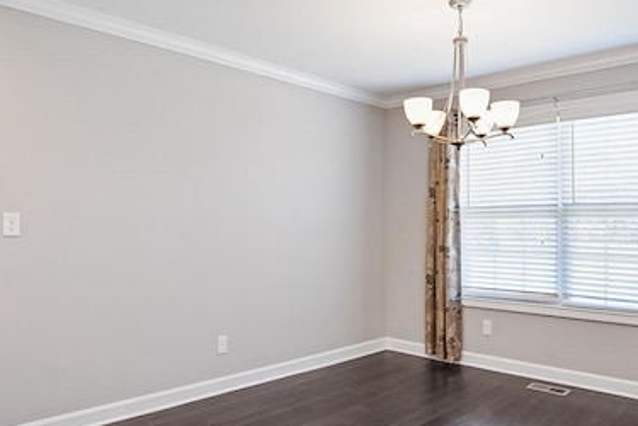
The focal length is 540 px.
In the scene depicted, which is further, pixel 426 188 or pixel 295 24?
pixel 426 188

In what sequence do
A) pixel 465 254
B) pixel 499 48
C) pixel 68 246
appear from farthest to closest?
1. pixel 465 254
2. pixel 499 48
3. pixel 68 246

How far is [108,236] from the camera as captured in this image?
3.44m

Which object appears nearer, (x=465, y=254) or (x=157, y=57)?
(x=157, y=57)

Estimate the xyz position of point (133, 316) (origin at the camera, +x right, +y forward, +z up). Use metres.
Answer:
(-1.19, 3.54, -0.67)

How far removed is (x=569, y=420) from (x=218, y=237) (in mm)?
2695

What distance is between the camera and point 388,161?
5436 millimetres

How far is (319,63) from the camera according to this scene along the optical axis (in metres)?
4.34

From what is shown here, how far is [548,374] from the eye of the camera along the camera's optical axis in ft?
13.9

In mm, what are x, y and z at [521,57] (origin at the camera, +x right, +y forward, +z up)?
(1524, 4091, 1162)

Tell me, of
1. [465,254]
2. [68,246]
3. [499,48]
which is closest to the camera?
[68,246]

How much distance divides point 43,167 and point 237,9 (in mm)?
1445

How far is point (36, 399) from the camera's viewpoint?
3.11 m

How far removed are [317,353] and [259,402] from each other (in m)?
1.05

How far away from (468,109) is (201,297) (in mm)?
2270

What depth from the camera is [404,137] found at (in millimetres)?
5321

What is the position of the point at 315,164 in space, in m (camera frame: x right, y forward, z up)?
(-0.02, 4.79, 0.42)

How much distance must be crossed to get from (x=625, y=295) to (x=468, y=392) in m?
1.36

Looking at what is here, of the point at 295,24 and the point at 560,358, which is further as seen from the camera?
the point at 560,358

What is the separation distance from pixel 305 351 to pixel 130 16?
2.85m

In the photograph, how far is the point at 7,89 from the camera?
3091mm

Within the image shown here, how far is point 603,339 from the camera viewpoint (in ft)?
13.1

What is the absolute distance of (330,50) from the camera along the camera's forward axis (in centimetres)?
401
